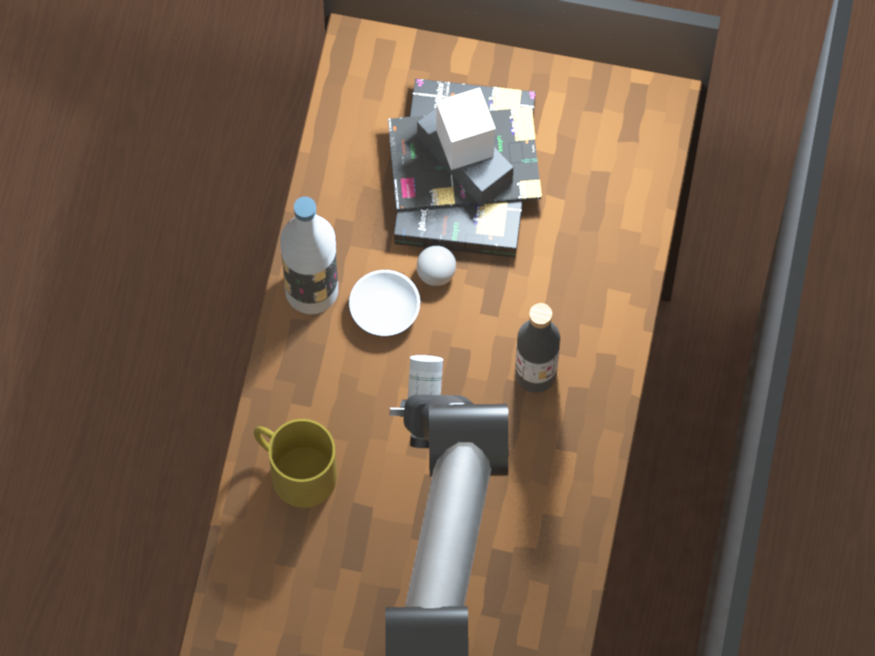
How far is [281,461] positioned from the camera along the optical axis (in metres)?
4.906

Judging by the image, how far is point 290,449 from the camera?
16.103 feet

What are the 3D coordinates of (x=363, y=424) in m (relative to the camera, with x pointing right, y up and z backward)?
(-0.104, -0.137, -4.931)

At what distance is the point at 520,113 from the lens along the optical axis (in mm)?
5055

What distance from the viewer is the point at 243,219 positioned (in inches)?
235.99

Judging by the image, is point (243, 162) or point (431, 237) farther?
point (243, 162)

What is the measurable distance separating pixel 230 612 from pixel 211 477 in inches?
39.70

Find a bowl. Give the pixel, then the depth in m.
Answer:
(384, 302), 4.994 m

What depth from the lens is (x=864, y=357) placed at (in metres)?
5.905

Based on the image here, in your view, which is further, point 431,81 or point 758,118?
point 758,118

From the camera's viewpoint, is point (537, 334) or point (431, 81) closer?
point (537, 334)

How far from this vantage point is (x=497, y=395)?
4948 mm

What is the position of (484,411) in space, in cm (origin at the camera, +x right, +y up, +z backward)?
(6.0, -10.5, -440.6)

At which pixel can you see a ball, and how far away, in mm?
(436, 266), 4960 mm

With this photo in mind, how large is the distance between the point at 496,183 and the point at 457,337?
227 mm

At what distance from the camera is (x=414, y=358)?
4.669m

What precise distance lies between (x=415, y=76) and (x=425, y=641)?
3.921ft

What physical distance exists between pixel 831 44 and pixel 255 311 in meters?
1.611

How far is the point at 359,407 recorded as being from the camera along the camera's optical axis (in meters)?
4.940
